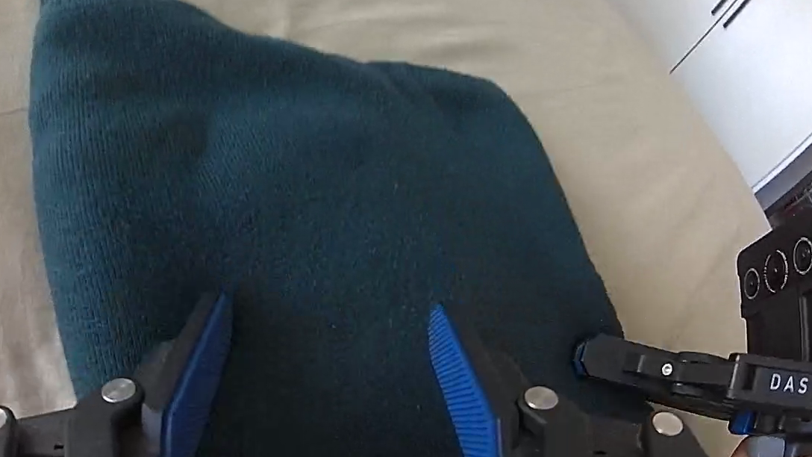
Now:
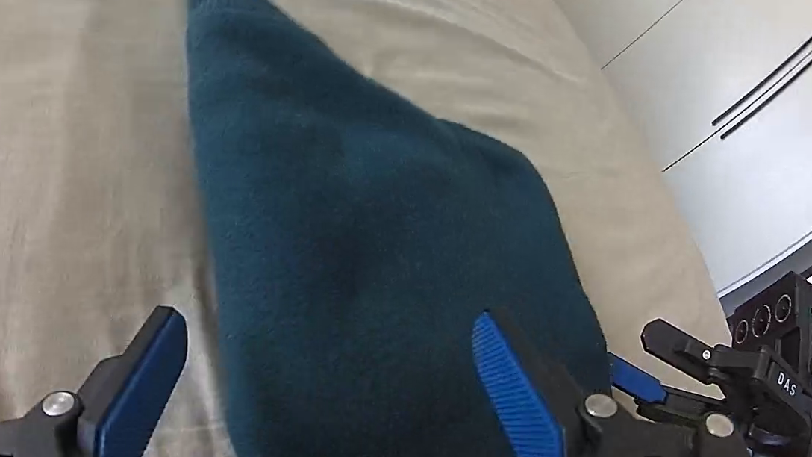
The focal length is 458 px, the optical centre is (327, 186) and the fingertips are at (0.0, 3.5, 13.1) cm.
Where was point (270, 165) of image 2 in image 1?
[95, 191]
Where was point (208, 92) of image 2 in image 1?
[36, 112]
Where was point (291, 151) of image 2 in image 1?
[125, 165]
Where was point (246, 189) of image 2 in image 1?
[69, 227]
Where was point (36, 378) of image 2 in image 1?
out of view
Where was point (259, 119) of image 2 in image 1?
[85, 134]
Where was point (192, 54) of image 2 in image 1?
[32, 68]
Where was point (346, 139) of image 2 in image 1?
[217, 124]
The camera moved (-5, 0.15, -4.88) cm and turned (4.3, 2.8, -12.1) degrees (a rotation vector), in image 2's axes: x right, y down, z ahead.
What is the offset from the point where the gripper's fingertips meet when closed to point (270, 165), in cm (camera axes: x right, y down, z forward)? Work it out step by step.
In image 1: (95, 191)
Lens distortion: large, but it has little effect on this depth
Without the rotation = (95, 191) rotated by (-4.3, -2.8, 12.1) degrees = (67, 173)
Disparity in x = 67 - 270 = -203 px
Pixels from centre = 67 - 327 = -260 px
Depth = (focal length · move right - pixels from centre · move ahead) / disparity = (458 · (-5) - (-260) · (-4.88)) / (-203) = (-2290 - 1268.8) / (-203) = -3558.8 / (-203) = 17.5 cm
Right of the camera = (x - centre x) · depth / focal length = (270 - 327) · 17.5 / 458 = -2.2 cm
Down from the camera = (y - centre y) · depth / focal length = (165 - 186) · 17.5 / 458 = -0.8 cm
From the fingertips = (right, down, depth) - fingertips = (-2.2, -0.8, 17.5) - (0.0, 3.5, 13.1) = (-2.2, -4.3, 4.4) cm
Between the fingers? no
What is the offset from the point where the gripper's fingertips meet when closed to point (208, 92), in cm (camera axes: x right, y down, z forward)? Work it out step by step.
In image 1: (36, 112)
Lens distortion: too large to triangulate
Depth ≈ 19.2 cm
Right of the camera ≈ -5.2 cm
Down from the camera ≈ -4.1 cm
From the fingertips = (right, down, depth) - fingertips = (-5.2, -4.1, 19.2) - (0.0, 3.5, 13.1) = (-5.2, -7.6, 6.1) cm
Between the fingers? no
